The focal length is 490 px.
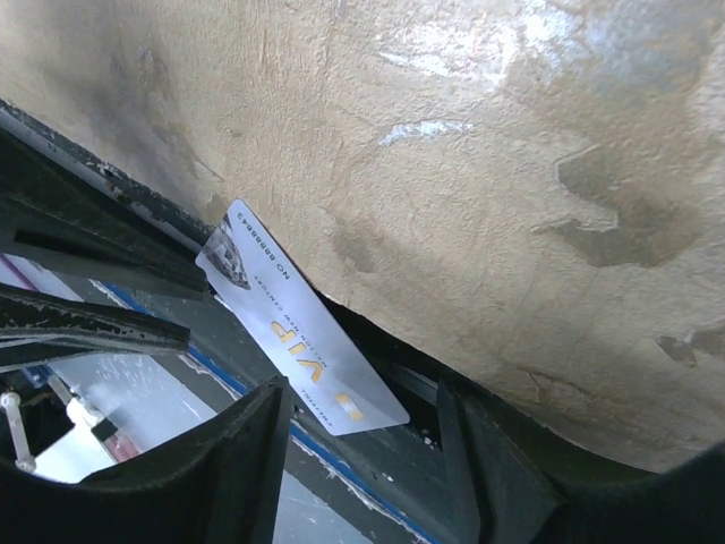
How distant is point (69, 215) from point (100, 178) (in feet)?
0.304

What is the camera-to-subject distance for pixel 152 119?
0.153 metres

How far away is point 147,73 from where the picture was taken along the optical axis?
140mm

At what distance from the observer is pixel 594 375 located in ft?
0.325

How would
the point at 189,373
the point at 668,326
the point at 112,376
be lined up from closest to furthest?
the point at 668,326, the point at 189,373, the point at 112,376

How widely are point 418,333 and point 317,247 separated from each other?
0.118ft

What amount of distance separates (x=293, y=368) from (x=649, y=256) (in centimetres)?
13.3

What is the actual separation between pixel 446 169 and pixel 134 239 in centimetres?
9.9

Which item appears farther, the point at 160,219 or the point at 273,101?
the point at 160,219

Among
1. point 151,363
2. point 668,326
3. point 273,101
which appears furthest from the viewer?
point 151,363

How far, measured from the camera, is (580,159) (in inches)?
2.99

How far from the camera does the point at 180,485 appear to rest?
71 mm

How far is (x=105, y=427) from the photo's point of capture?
688mm

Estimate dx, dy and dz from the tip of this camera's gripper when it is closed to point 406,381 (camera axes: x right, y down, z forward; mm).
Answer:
(13, -5, 0)

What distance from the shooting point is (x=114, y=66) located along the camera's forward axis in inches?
5.86

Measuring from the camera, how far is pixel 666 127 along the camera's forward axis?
0.066 m

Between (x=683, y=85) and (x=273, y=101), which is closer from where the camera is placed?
(x=683, y=85)

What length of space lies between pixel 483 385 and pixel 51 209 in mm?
120

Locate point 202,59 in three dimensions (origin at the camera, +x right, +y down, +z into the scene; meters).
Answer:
(-0.039, -0.052, 0.121)

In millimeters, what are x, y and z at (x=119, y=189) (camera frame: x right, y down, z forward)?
(-100, -34, 204)

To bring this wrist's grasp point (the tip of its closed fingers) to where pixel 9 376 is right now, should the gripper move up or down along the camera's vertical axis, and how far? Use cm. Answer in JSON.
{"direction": "down", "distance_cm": 26.4}

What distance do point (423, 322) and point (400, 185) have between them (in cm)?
3.9

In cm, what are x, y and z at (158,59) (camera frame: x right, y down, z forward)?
(-5.5, -5.7, 13.3)

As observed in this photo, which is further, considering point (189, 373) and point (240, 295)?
point (189, 373)

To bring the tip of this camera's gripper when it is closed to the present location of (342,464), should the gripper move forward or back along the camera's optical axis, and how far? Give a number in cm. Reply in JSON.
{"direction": "forward", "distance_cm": 6.3}

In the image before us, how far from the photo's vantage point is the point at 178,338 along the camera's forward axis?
0.154m

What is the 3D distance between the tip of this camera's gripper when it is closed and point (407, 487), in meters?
0.060
